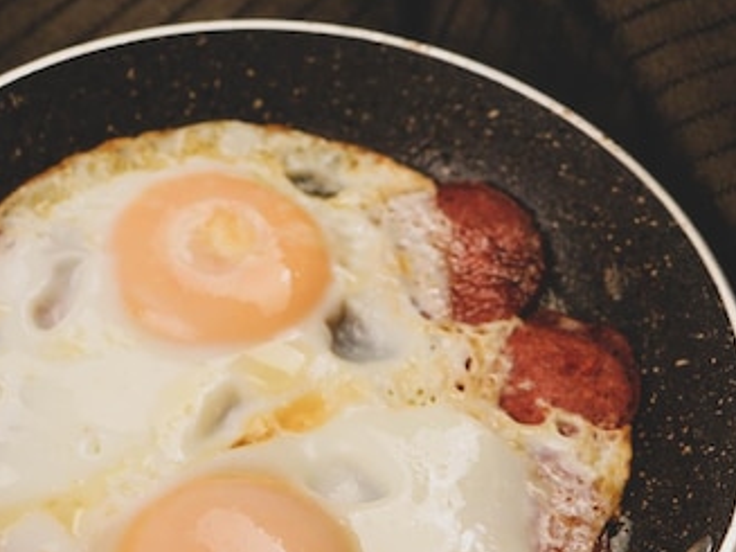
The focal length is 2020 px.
Of the fried egg seen at (235, 453) and point (464, 7), the more remote from the camera is point (464, 7).
The browned sausage piece seen at (489, 253) sits 0.37 meters from the camera.
The z-distance from the camera to point (507, 366) is 0.35 meters.
Point (277, 388) sits 0.34 meters from the camera.
